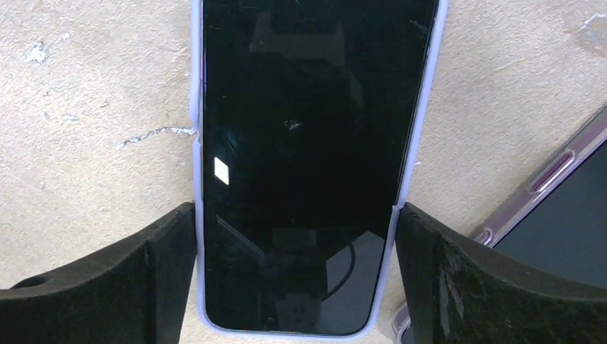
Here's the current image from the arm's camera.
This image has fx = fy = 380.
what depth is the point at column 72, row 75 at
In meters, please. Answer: Somewhere near 0.130 meters.
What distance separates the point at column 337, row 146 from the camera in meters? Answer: Maybe 0.133 meters.
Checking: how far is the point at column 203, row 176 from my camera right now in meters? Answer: About 0.138 meters from the camera.
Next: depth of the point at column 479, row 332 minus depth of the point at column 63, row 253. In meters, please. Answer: I'd say -0.082 meters.
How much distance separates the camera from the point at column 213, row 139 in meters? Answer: About 0.132 meters from the camera.
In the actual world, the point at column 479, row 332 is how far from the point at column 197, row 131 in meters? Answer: roughly 0.104 meters
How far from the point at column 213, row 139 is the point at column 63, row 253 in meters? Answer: Around 0.088 meters, point to point.
